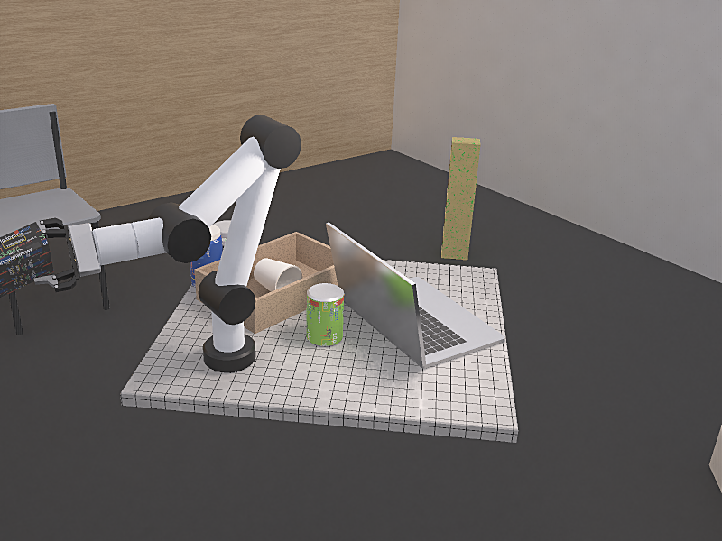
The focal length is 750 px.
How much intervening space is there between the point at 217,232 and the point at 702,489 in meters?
1.869

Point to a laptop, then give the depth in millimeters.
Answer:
(400,307), 1424 millimeters

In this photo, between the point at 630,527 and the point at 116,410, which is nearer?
the point at 630,527

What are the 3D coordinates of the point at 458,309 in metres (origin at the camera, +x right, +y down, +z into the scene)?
(0.214, 0.086, 1.643)

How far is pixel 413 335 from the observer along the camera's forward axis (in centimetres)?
142.4

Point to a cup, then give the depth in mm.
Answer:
(272, 271), 1644 mm

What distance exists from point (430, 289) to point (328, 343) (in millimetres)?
326

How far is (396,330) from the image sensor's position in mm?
1484

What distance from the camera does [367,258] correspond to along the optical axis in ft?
4.796

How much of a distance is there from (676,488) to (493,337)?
1.369 m

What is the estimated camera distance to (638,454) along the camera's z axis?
2.649 m

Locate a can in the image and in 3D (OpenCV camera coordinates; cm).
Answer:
[325,315], at (-7.0, 8.7, 147.3)

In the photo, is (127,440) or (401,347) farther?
(127,440)

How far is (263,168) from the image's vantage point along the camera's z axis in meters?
1.292

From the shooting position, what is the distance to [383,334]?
1.553 m

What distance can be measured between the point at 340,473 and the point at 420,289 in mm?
1031

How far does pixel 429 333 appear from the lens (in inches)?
60.95

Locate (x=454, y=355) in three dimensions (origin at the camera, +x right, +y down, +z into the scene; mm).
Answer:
(184, 168, 1483)

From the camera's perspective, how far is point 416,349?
1.439m

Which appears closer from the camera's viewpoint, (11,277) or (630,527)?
(11,277)
